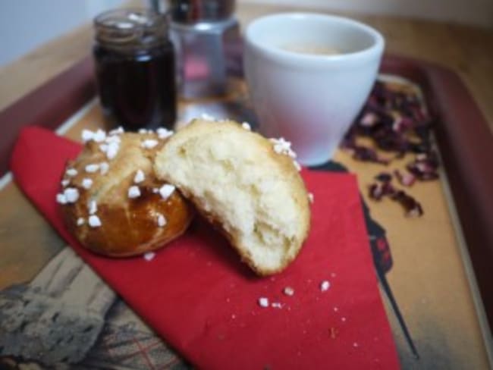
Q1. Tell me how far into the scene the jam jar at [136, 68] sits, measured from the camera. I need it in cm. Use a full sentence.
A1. The z-distance from the camera to the jam jar at [136, 68] is 45.8 cm.

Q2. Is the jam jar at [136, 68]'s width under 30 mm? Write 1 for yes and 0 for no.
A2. 0

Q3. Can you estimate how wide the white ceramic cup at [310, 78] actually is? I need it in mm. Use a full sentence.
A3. The true width of the white ceramic cup at [310, 78] is 80 mm.

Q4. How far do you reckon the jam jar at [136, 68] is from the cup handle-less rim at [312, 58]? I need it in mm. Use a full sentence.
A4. distance from the jam jar at [136, 68] to the cup handle-less rim at [312, 58] is roughly 114 mm

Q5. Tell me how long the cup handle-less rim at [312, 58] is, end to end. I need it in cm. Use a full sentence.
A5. Measured along its longest side, the cup handle-less rim at [312, 58] is about 8.3 cm.

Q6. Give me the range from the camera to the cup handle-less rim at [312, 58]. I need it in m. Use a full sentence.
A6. Relative to the camera, the cup handle-less rim at [312, 58] sits at a depth of 0.424 m.

